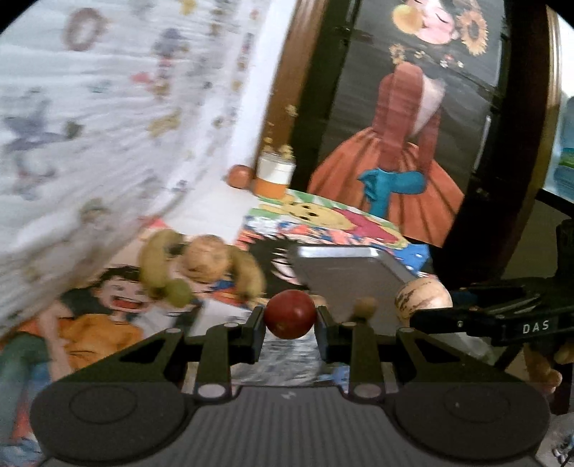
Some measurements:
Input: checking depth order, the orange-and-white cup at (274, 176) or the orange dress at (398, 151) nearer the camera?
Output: the orange-and-white cup
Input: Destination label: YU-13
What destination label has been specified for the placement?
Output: YU-13
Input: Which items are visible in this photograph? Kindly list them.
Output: Fruit-like items, plate, cup, red ball-like object, black gripper parts
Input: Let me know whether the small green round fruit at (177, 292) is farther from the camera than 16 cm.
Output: yes
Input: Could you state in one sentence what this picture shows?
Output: The picture shows black gripper parts over a brightly decorated table bearing fruit-like items, a dark plate and a cup.
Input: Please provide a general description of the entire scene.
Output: A colourfully illustrated tabletop holds several round and curved fruit-like items, a dark grey plate and a cup. Black gripper parts are visible in the foreground and at the right, near a red ball-like object and a tan round item. Behind the table there are a pale patterned surface and a picture of a figure in an orange dress.
